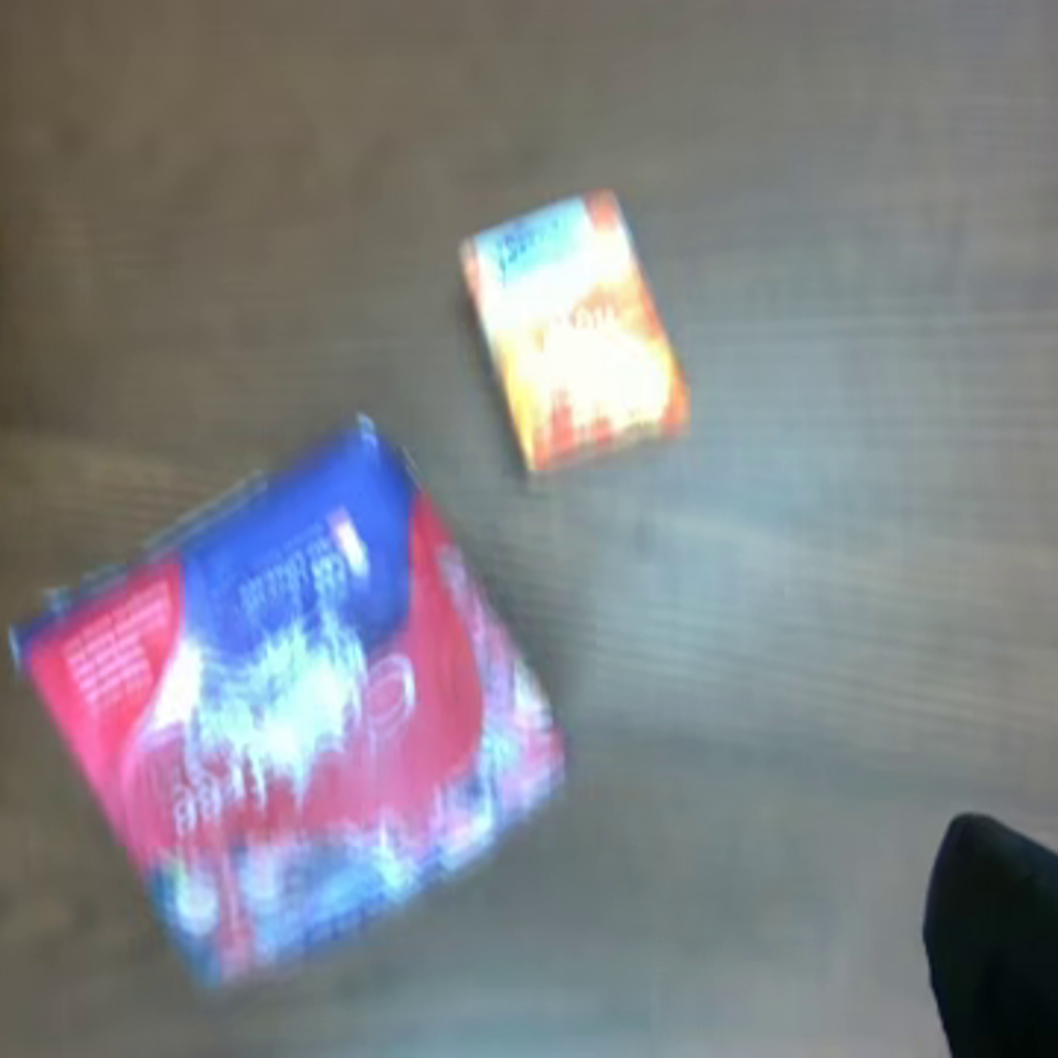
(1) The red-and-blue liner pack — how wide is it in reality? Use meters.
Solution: about 0.126 m
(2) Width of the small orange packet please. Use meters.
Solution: about 0.053 m
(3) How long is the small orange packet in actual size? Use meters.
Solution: about 0.079 m
